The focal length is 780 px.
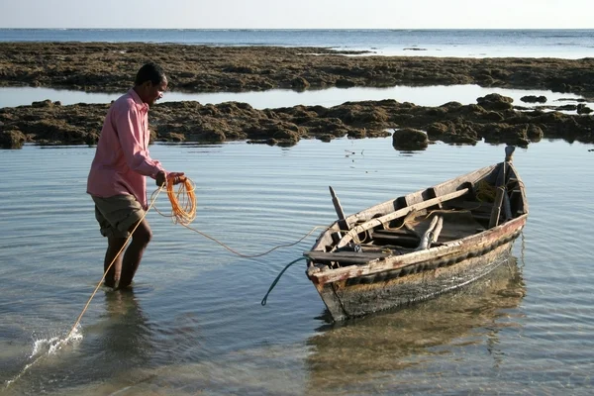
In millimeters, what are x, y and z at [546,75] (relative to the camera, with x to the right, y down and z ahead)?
(10967, -5364, 34094)

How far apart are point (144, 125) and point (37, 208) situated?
4.52 meters

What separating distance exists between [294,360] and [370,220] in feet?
8.20

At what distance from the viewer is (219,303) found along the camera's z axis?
24.0ft

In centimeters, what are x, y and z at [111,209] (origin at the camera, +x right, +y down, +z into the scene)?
(-160, 10, 670)

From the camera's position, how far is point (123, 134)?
254 inches

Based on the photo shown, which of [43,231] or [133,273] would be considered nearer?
[133,273]

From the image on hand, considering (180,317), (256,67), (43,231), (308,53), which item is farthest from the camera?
(308,53)

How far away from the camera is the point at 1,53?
47969 mm

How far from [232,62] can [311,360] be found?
119 ft

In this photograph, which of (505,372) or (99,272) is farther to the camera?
(99,272)

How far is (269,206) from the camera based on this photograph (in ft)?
35.8

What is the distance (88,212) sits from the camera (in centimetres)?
1053

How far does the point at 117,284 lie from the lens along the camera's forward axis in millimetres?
7477

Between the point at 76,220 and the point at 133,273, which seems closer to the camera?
the point at 133,273

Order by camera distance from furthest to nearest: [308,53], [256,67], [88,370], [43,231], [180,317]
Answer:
1. [308,53]
2. [256,67]
3. [43,231]
4. [180,317]
5. [88,370]

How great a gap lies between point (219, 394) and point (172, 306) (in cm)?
190

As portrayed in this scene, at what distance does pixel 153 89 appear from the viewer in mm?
6668

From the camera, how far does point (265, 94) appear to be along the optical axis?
27.8m

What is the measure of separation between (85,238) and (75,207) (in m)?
1.50

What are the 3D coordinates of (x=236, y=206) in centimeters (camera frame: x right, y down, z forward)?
(-86, 12, 1094)

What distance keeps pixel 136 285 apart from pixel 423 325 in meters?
2.85

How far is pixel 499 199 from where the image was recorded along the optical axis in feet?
28.1
